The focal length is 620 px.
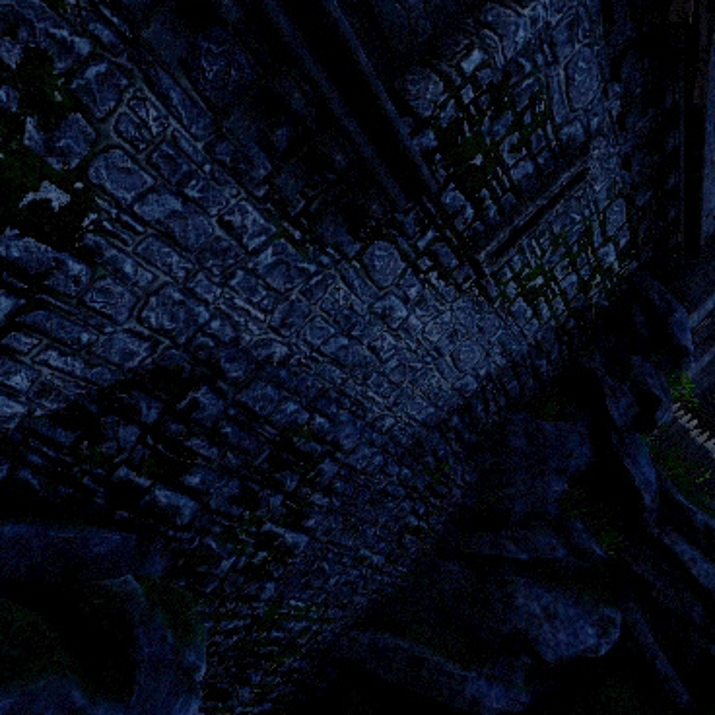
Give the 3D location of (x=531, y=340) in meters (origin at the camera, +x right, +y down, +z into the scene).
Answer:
(3.42, -0.36, 12.09)

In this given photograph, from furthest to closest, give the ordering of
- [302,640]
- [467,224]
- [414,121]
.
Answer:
[302,640] > [467,224] > [414,121]

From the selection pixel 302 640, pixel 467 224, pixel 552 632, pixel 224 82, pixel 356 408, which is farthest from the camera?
pixel 552 632

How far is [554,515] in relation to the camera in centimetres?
1529

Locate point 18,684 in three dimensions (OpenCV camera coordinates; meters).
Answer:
(-2.88, 2.76, 5.60)

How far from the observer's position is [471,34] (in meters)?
6.53

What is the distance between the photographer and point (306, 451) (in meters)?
9.35

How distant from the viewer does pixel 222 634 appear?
1064 cm

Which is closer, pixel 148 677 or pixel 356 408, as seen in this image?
pixel 148 677

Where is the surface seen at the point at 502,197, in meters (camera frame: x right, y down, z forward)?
(2.05, -2.28, 8.56)

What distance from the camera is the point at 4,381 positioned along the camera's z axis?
6.19 m

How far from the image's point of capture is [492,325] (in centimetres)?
1083

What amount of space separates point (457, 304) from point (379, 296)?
1.76 meters

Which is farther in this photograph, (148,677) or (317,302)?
(317,302)

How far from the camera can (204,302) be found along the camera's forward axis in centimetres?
689

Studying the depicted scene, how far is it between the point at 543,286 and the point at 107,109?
803 cm

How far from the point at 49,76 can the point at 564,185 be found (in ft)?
23.3

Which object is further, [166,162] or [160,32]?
[166,162]

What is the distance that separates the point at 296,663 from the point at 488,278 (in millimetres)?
8917

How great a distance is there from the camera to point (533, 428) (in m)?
13.7

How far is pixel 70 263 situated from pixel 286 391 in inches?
139

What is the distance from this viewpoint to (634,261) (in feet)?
40.5

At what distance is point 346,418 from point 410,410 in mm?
1875
